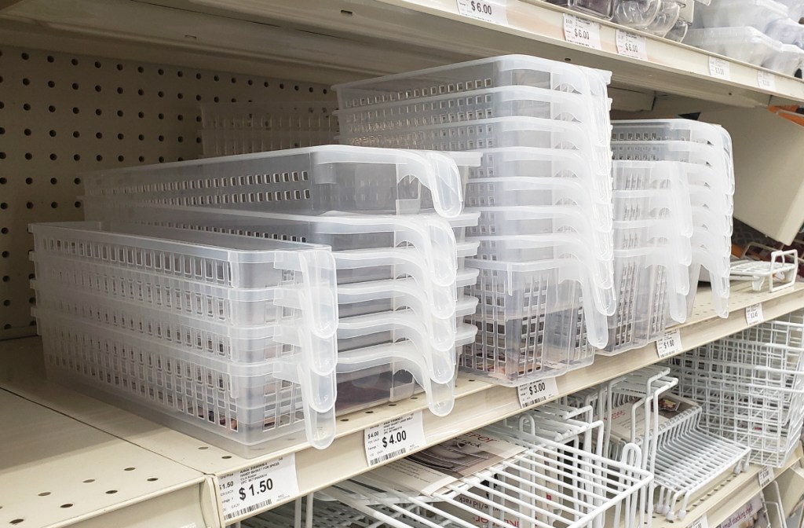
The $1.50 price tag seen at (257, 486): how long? 56 mm.
